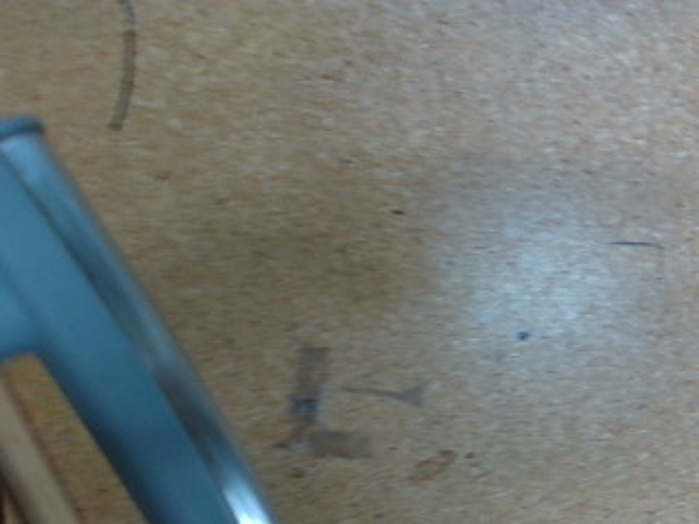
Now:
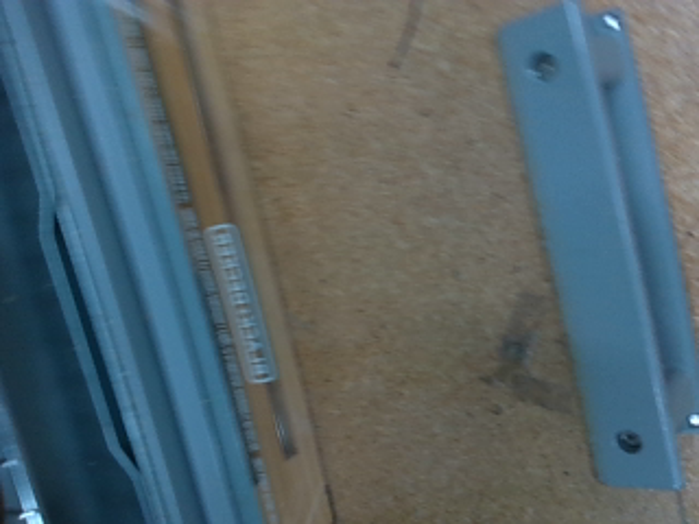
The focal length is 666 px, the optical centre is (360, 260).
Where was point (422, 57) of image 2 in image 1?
[147, 117]
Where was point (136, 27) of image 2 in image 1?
out of view
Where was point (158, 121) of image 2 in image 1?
out of view
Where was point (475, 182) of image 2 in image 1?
[232, 243]
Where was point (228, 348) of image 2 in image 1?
out of view
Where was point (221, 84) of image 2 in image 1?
out of view
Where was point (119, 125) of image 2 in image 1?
out of view
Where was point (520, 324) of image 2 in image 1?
[307, 380]
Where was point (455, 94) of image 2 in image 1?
[193, 154]
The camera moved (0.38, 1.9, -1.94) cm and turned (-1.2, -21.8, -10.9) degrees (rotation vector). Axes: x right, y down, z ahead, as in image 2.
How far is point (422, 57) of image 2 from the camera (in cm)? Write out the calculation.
Match in image 1: (147, 117)
Lens distortion: small
Without the rotation = (147, 117) rotated by (1.2, 21.8, 10.9) degrees = (436, 95)
Disparity in y = 95 - 57 = 38 px
Pixels from centre = 95 - 260 = -165 px
Depth = (focal length · move down - pixels from centre · move ahead) / disparity = (666 · 1.9 - (-165) · (-1.94)) / 38 = (1265.4 - 320.1) / 38 = 945.3 / 38 = 24.9 cm
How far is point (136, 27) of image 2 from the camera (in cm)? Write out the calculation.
Match in image 1: out of view, so can't triangulate
Estimated depth ≈ 25.4 cm
